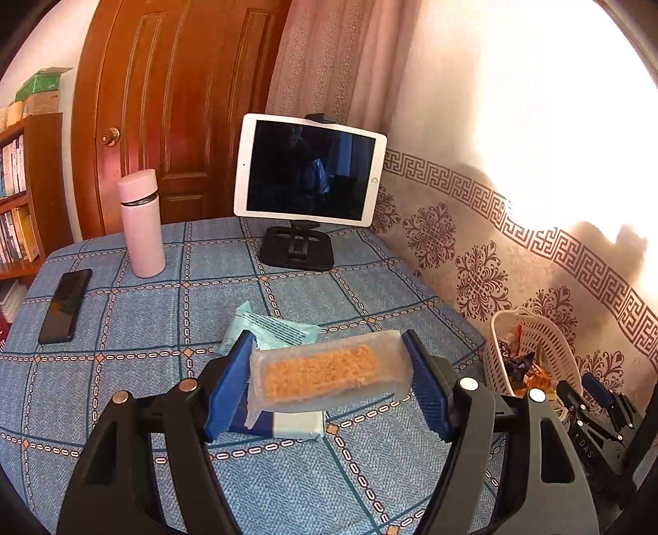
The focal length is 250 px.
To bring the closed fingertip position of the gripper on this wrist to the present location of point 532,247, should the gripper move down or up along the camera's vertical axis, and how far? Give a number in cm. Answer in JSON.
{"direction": "up", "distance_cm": 6.6}

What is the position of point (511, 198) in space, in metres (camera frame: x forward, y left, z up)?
(0.281, -0.265, 0.103)

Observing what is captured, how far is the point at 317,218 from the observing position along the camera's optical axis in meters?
0.421

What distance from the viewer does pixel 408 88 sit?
37.9 centimetres

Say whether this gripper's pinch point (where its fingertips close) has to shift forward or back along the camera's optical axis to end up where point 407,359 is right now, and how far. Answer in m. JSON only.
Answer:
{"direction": "back", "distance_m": 0.023}

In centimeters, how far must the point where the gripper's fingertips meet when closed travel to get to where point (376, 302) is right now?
28.1

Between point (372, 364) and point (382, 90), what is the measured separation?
555 millimetres

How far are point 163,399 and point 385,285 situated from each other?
412mm

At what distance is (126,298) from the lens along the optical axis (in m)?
0.290

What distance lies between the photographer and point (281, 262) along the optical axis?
0.434 m

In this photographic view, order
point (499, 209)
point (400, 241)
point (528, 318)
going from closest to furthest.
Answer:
point (528, 318) → point (499, 209) → point (400, 241)

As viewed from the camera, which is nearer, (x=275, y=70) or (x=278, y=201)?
(x=278, y=201)

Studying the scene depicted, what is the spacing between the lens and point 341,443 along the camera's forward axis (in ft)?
0.672

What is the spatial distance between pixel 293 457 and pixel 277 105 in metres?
0.757

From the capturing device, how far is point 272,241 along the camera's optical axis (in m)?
0.488

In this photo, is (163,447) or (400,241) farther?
(400,241)

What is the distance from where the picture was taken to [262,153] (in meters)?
0.354

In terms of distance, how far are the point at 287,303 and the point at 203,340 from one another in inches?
5.21

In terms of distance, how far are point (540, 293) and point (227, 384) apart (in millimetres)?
420

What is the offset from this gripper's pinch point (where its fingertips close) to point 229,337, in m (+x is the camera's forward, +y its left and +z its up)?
(0.121, 0.104, -0.037)

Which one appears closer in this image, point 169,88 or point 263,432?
point 263,432

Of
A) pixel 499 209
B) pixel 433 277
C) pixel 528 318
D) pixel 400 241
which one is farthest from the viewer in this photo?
pixel 400 241

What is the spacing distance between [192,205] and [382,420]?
37.37 inches

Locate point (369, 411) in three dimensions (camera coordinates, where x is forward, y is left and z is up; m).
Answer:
(0.240, -0.045, -0.152)

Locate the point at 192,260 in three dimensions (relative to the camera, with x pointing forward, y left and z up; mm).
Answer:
(400, 236, 17)

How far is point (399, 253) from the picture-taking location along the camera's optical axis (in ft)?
1.828

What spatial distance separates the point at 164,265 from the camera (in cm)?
36.7
